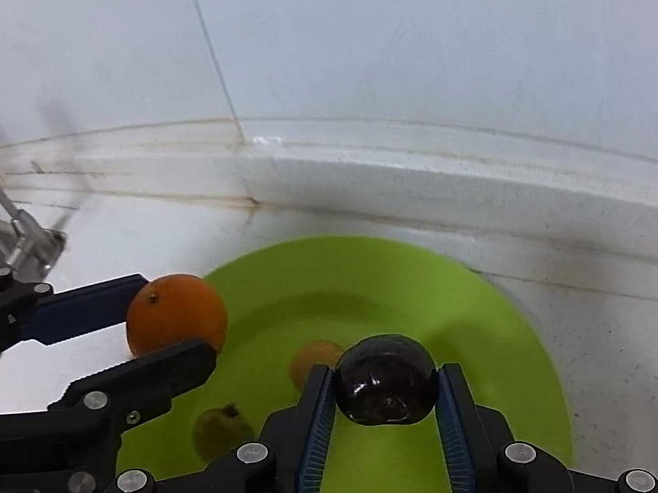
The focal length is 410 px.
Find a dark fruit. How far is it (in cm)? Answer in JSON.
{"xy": [384, 383], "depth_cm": 11.3}
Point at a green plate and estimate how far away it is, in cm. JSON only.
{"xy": [343, 290], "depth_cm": 21.1}
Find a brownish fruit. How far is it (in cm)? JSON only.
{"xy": [325, 353], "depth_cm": 17.5}
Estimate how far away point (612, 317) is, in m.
0.198
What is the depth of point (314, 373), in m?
0.115
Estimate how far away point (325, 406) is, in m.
0.105
